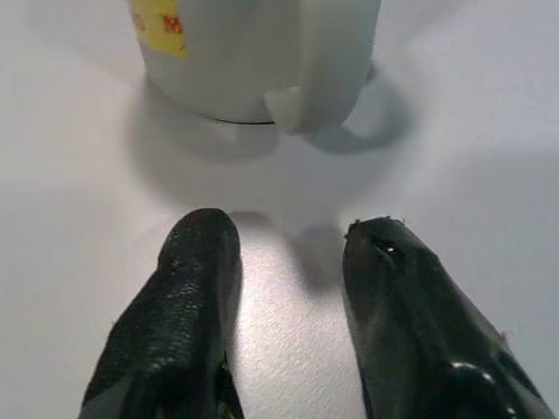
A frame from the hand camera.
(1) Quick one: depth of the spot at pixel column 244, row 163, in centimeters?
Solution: 12.4 cm
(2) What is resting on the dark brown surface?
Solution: The surface is not dark brown but whitish, and a pale mug is resting on it.
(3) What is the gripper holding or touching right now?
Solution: The gripper isn't holding anything; its fingers are apart with nothing between them.
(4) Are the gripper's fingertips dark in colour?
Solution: Yes, they're black.
